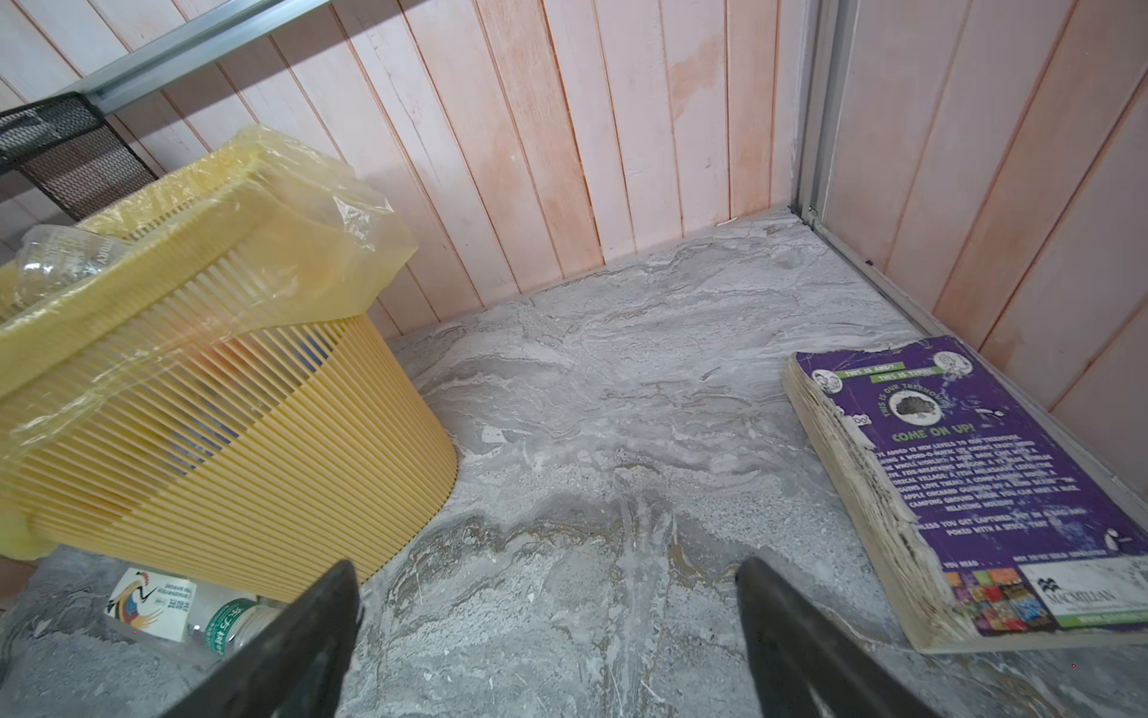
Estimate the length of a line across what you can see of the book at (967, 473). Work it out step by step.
Actual size ≈ 21.5 cm
Edge pixels: (959, 340), (978, 650)
Apparent size = √((978 − 959)² + (650 − 340)²) = 311 px
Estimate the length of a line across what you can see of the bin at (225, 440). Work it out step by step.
Actual size ≈ 33.0 cm
Edge pixels: (228, 144), (228, 585)
Apparent size = 585 − 144 = 441 px
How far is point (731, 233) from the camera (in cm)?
53.3
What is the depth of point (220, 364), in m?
0.22
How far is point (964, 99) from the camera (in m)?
0.33
